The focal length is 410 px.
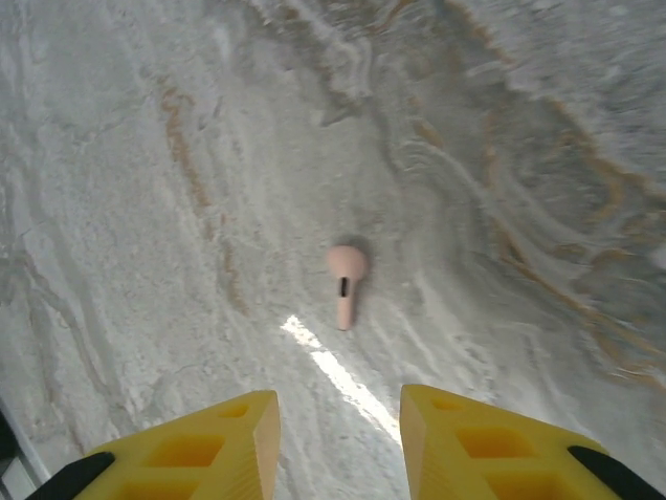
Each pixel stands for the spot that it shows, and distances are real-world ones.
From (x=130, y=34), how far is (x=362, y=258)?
0.17 m

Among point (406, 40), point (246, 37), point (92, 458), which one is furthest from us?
point (246, 37)

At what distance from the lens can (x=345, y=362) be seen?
0.542 ft

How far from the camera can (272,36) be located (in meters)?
0.18

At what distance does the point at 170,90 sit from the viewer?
201 millimetres

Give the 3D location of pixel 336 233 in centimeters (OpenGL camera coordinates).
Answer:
(0.2, 0.7, -16.7)

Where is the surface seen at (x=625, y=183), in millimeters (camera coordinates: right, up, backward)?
(93, 21, -128)

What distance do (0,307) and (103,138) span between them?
0.13 m

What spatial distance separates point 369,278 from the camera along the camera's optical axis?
0.16 meters

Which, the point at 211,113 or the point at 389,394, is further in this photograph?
the point at 211,113

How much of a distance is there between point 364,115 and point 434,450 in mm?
129

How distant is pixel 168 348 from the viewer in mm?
201

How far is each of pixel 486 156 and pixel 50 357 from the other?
0.26 meters

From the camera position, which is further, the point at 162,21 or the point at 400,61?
the point at 162,21

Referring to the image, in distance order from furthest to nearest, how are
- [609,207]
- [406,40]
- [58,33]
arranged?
[58,33] → [406,40] → [609,207]

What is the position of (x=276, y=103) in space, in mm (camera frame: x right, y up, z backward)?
(-24, 64, -177)

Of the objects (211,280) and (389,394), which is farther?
(211,280)

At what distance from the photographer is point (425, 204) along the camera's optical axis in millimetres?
153

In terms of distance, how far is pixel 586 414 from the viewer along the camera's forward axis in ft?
0.43

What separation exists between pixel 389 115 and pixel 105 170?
0.511 ft

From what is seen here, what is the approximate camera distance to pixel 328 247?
168mm

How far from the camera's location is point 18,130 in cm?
24.7

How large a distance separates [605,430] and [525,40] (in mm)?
133
